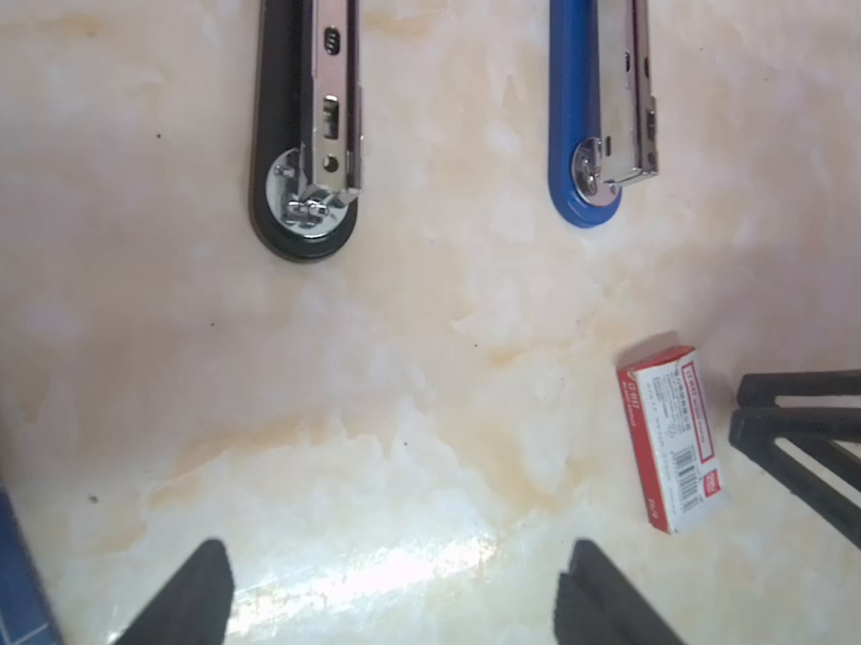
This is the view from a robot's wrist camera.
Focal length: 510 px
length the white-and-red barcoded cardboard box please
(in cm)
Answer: 7.3 cm.
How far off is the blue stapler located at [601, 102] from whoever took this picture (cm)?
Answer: 21.5 cm.
